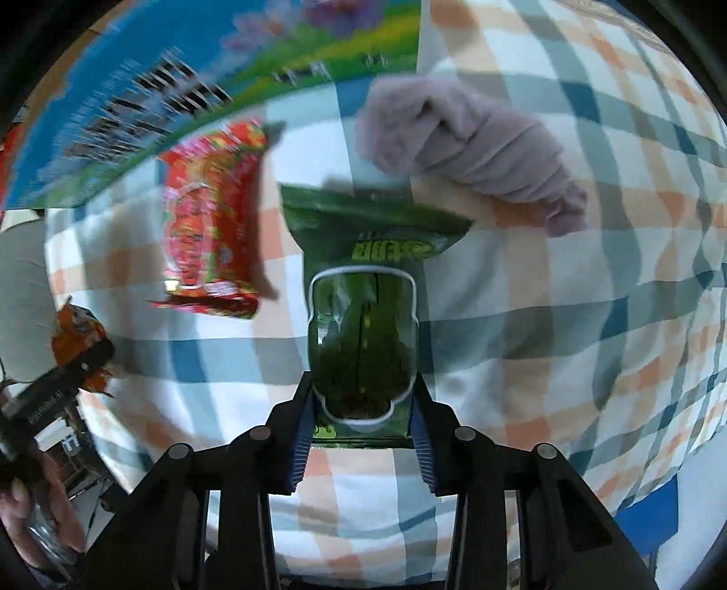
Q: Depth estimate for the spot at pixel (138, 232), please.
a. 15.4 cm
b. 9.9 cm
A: a. 15.4 cm
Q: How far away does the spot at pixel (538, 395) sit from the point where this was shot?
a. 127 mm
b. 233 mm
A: a. 127 mm
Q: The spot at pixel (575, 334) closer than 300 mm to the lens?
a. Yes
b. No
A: a. Yes
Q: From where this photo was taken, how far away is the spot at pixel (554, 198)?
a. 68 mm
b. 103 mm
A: b. 103 mm
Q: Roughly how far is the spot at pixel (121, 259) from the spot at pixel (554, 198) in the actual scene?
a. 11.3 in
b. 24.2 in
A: a. 11.3 in
